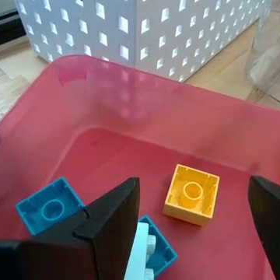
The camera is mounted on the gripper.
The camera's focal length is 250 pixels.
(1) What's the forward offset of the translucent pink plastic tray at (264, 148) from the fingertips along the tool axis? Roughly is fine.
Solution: roughly 3 inches
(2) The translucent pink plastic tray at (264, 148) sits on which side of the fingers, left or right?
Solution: right
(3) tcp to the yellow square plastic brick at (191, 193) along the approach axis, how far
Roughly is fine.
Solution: roughly 2 inches
